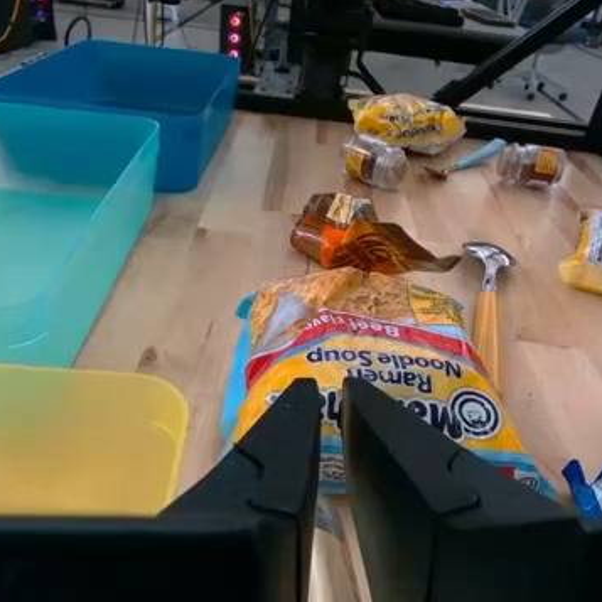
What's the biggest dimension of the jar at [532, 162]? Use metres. 0.062
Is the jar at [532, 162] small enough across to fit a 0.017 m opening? nope
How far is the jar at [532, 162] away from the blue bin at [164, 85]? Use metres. 0.424
